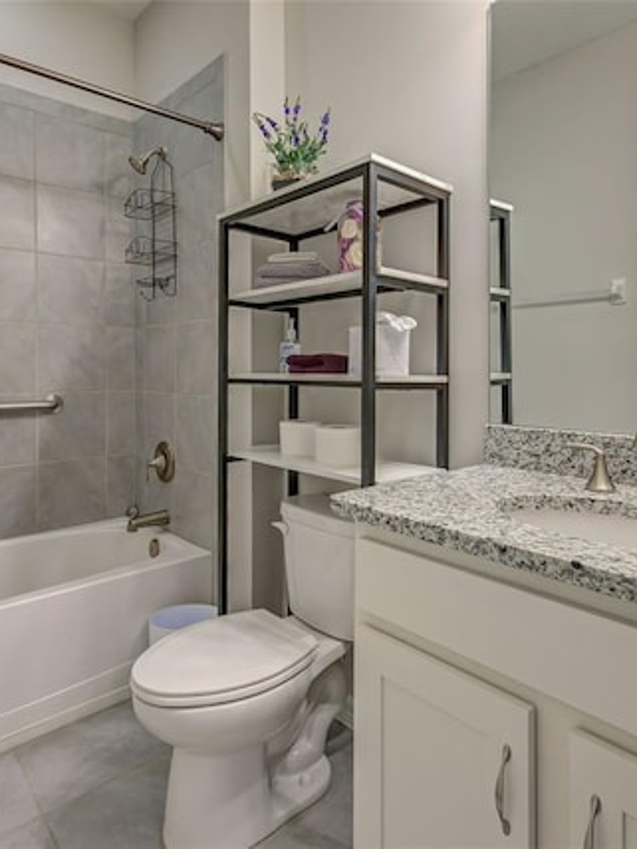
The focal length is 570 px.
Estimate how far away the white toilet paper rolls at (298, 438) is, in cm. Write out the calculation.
Edge pixels: (279, 438), (315, 438)
Real size ≈ 10.7 cm
Size in the image = 315 − 279 = 36 px
Distance from the camera = focal length × real size ÷ size in the image = 570 × 10.7 ÷ 36 = 169.4 cm
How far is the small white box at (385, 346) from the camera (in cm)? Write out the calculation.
Edge pixels: (348, 349), (410, 349)
Real size ≈ 15.6 cm
Size in the image = 410 − 348 = 62 px
Distance from the camera = focal length × real size ÷ size in the image = 570 × 15.6 ÷ 62 = 143.4 cm
